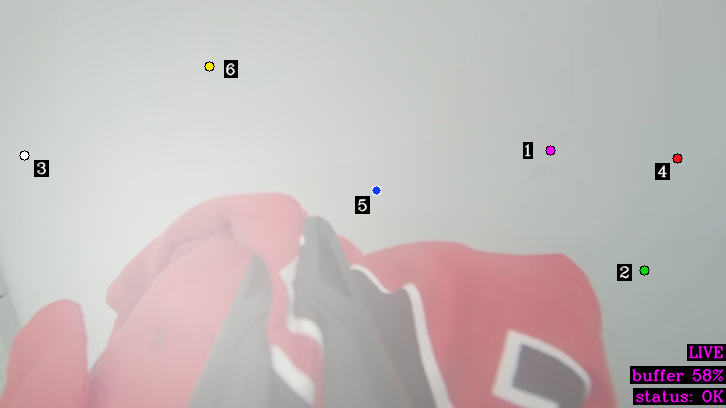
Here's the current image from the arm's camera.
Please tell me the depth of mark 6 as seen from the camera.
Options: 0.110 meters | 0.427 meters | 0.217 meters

0.427 meters

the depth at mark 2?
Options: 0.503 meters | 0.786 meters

0.503 meters

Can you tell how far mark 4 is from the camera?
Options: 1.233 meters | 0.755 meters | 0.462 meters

0.462 meters

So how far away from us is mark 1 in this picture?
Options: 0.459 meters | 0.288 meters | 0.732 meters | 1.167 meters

0.459 meters

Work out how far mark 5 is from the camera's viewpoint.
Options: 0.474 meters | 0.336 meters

0.474 meters

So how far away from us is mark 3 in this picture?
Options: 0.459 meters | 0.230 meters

0.459 meters

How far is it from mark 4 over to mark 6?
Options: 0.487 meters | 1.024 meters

0.487 meters

